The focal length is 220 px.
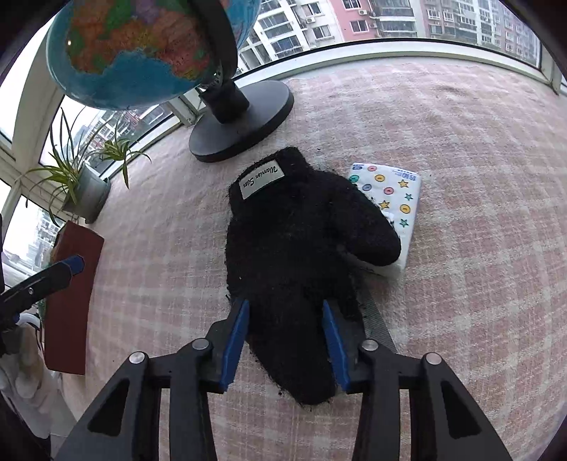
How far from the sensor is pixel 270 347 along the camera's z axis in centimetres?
11.4

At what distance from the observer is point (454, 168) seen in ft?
0.46

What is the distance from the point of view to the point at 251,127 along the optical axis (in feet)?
0.79

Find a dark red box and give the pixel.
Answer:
(71, 301)

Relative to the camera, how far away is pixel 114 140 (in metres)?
0.32

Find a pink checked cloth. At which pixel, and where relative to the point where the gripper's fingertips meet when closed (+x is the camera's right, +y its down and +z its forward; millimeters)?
(460, 149), offset (167, -129, 13)

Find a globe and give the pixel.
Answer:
(141, 49)

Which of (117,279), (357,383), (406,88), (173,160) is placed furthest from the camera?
(173,160)

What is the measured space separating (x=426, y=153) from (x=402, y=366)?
18.1cm

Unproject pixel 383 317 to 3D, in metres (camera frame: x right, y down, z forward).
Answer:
(0.066, 0.047, 0.129)

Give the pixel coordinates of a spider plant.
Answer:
(71, 174)

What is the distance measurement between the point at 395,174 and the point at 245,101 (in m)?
0.24

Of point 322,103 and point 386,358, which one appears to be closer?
point 386,358

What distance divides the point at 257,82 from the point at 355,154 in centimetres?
25.1

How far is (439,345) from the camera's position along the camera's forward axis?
0.346ft

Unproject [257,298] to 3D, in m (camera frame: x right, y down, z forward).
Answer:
(-0.016, 0.031, 0.127)

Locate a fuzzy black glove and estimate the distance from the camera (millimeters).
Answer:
[293,241], 137 millimeters

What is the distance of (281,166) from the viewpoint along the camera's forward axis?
0.584 ft

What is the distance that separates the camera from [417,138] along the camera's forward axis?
165 mm

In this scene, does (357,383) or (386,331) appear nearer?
(357,383)

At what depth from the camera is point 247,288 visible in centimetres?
13.9

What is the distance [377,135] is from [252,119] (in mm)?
159

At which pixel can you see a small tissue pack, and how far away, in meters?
(393,198), 0.126 meters
